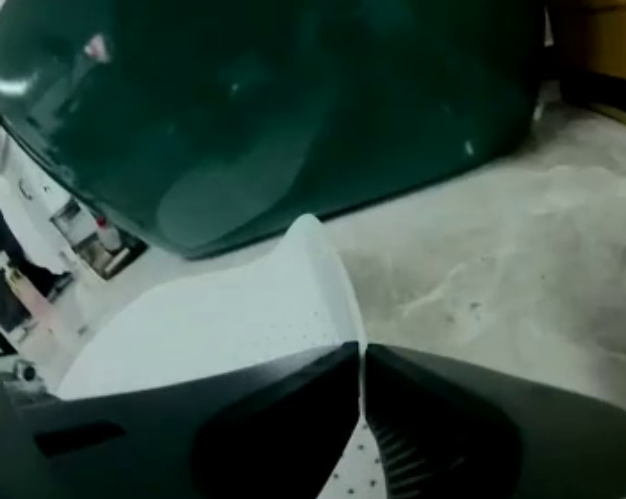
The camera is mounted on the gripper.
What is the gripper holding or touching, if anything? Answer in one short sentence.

The gripper is holding a thin white piece with small holes in it.

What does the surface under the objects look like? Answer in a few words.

A pale, mottled grey surface

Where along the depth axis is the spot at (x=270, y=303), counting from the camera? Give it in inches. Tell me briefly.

It's roughly 11.1in from the lens.

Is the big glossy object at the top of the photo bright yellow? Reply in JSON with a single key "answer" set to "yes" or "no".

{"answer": "no"}

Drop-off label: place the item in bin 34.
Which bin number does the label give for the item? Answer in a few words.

Bin 34

